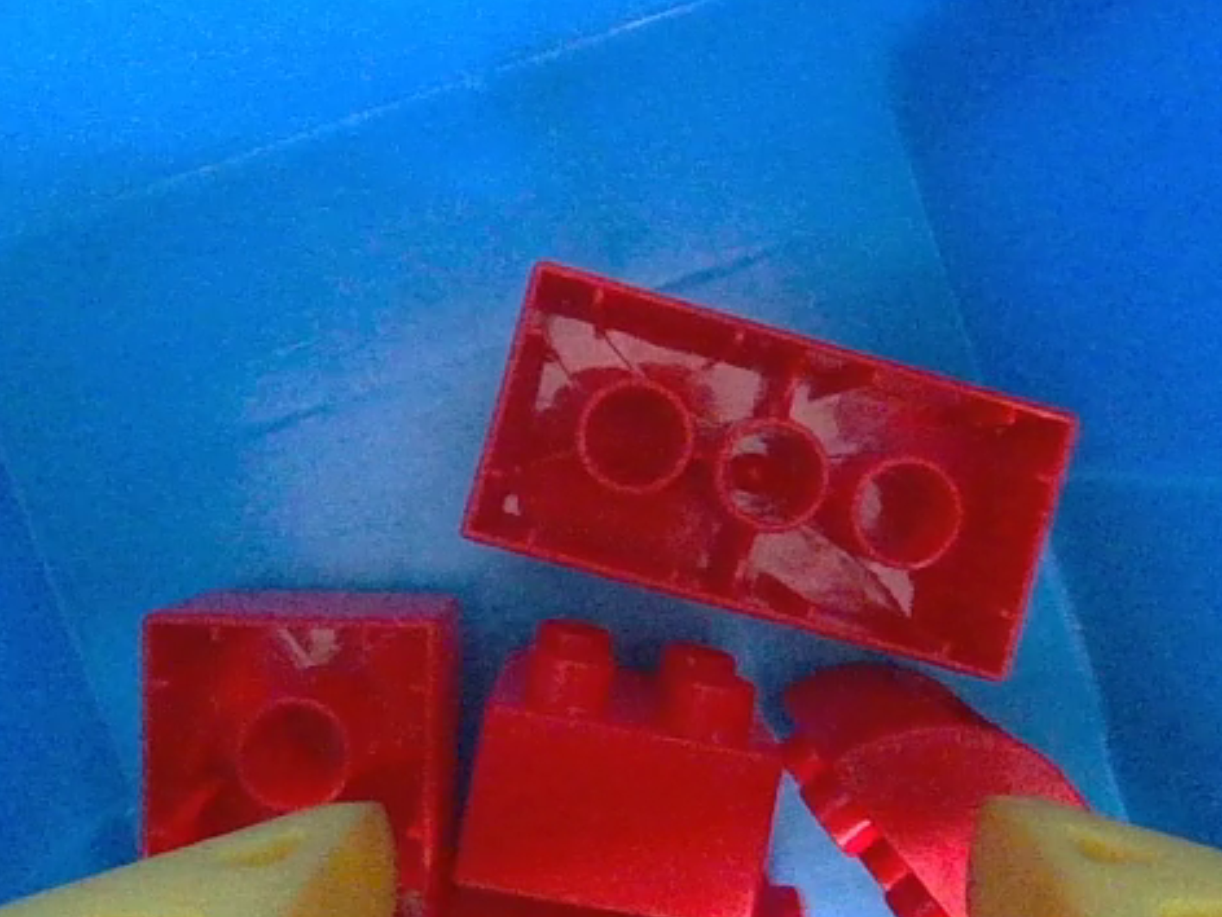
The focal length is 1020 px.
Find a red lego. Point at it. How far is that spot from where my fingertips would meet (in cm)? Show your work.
Where the fingertips would meet: pixel (676, 858), depth ≈ 9.3 cm
Red lego: pixel (687, 449), depth ≈ 11.2 cm
Ahead = object depth − fingertip depth = 11.2 − 9.3 = 1.9 cm
Right of the fingertips ≈ 0.1 cm
Down from the fingertips ≈ -3.8 cm
Straight-line distance = √(ahead² + right² + down²) = √(1.9² + 0.1² + (-3.8)²) = 4.2 cm
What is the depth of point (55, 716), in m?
0.121
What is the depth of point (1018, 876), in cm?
8.0
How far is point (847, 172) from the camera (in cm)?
13.4
